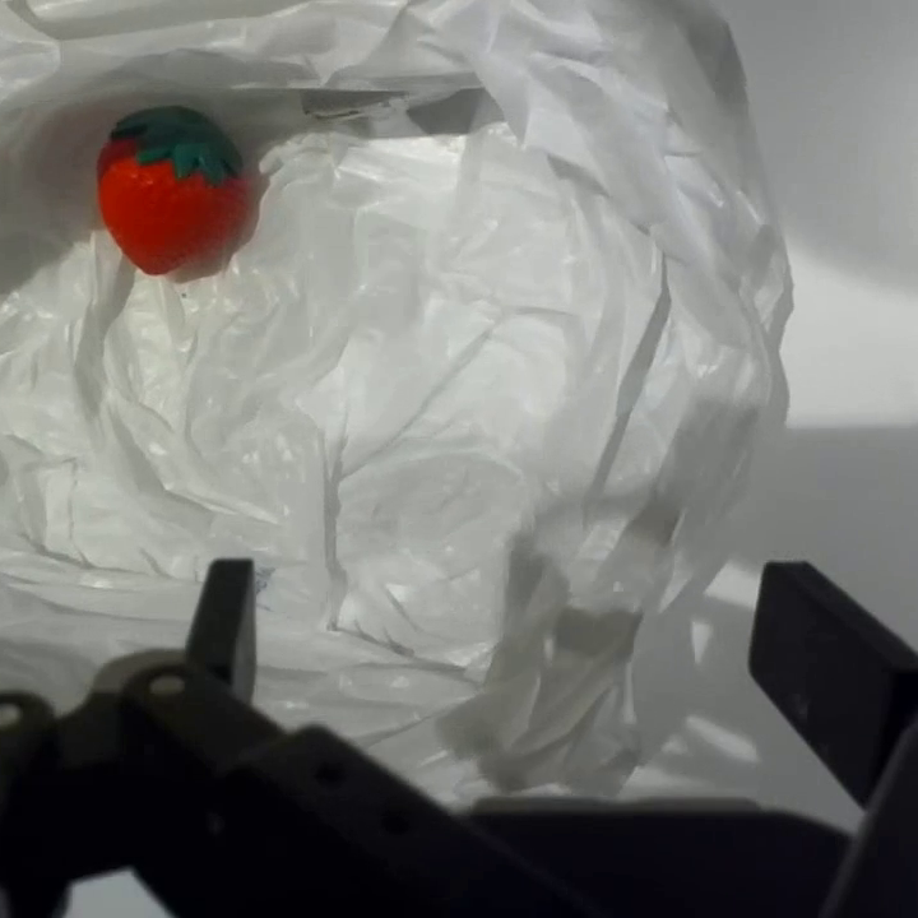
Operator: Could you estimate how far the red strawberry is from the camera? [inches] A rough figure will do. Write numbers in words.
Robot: Eleven inches
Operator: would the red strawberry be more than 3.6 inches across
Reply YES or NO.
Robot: NO
